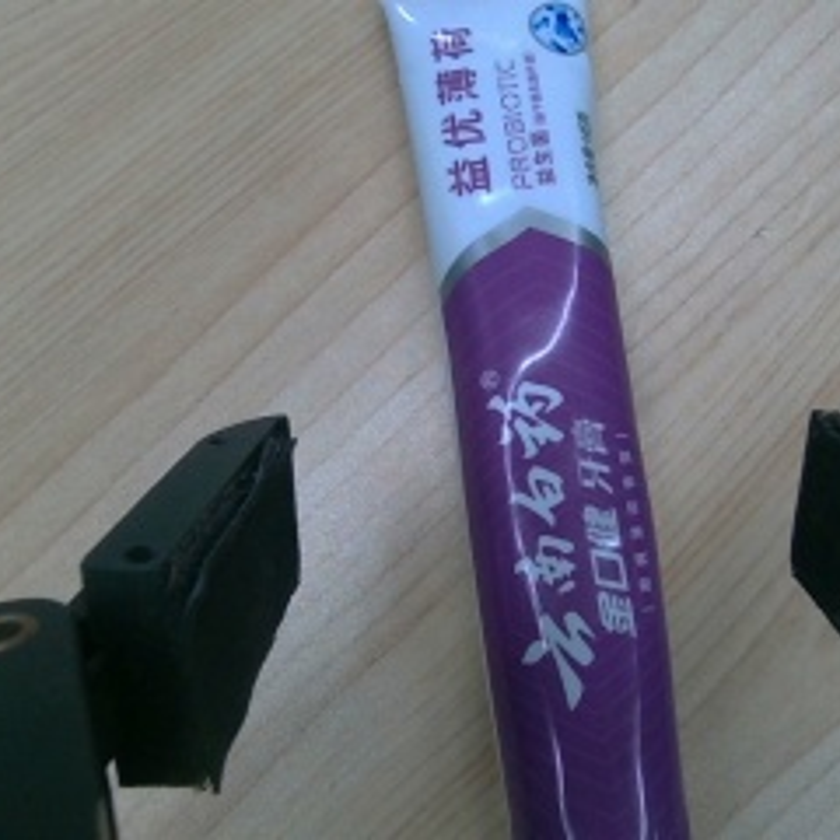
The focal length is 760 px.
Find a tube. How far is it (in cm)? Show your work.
Position in the image: (491, 54)
Edges: (460, 431), (630, 404)
Size in pixels = √((630 − 460)² + (431 − 404)²) = 172 px
True size ≈ 3.1 cm
Depth = focal length × true size / size in pixels = 760 × 3.1 / 172 = 13.7 cm
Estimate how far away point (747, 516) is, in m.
0.149
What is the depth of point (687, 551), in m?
0.148
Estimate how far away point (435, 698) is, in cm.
14.7
